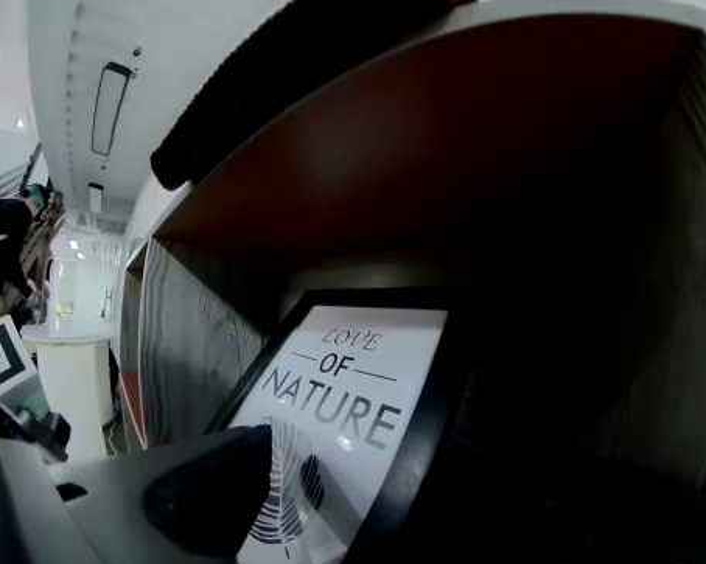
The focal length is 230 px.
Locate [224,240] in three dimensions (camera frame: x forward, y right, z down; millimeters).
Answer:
(192, -112, -39)

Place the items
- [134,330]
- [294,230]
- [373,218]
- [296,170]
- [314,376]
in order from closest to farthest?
[296,170], [314,376], [373,218], [294,230], [134,330]

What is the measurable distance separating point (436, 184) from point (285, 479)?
0.162 metres

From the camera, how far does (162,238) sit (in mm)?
179

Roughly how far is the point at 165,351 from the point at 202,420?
0.273 ft

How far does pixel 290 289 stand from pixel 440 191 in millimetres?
190

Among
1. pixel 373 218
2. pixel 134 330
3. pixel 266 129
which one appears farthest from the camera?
pixel 134 330

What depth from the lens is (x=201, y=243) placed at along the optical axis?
19.7 cm

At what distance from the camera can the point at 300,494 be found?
0.085 metres

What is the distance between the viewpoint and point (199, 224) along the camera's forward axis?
15.8 centimetres

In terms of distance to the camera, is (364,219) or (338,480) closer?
(338,480)

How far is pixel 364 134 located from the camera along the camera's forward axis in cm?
7.8

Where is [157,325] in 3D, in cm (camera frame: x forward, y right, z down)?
(17.2, -17.5, 3.4)

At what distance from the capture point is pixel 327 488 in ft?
0.275

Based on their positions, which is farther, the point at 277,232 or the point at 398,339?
the point at 277,232

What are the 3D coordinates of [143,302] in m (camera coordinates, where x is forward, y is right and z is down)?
(0.165, -0.183, 0.012)

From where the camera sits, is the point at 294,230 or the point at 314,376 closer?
the point at 314,376

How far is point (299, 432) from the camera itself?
0.347 ft

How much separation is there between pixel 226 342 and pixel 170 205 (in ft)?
0.489

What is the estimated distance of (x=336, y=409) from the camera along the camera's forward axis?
0.353ft

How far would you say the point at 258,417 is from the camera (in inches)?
4.72

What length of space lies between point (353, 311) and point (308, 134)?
0.098 metres

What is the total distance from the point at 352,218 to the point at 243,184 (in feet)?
0.218
